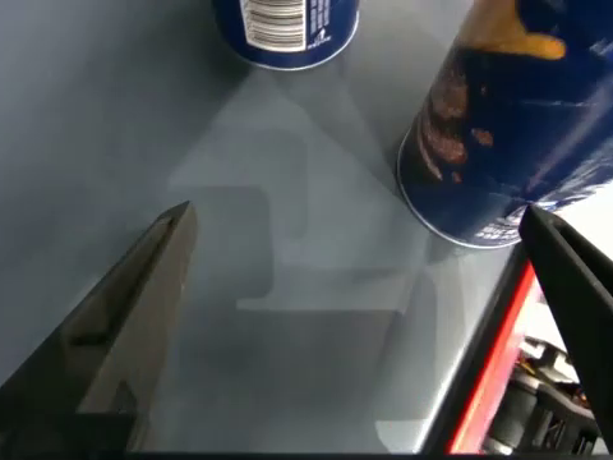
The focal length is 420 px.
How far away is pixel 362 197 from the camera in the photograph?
0.556 feet

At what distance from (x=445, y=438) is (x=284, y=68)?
157 mm

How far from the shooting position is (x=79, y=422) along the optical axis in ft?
0.209

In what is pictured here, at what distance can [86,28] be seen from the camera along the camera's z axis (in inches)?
7.78

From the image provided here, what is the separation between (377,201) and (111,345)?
0.117 metres

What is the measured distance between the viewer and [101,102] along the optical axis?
186 mm

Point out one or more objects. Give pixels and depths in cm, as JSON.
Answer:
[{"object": "back can", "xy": [286, 26], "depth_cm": 15.5}]

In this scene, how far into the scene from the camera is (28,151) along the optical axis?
0.588ft

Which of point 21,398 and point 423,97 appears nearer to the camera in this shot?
point 21,398

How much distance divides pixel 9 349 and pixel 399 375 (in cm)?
14.0

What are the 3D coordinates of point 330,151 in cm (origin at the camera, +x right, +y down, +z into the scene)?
(1.0, -3.3, 17.6)

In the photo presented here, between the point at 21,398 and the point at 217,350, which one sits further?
the point at 217,350

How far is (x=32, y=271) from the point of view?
0.537 feet

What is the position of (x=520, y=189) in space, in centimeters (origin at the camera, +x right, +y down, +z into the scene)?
(6.3, -1.2, 11.9)

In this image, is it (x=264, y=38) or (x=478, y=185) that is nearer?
(x=478, y=185)

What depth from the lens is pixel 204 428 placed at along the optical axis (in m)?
0.144

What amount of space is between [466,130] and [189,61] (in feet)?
0.435

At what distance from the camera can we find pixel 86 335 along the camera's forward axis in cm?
8.0
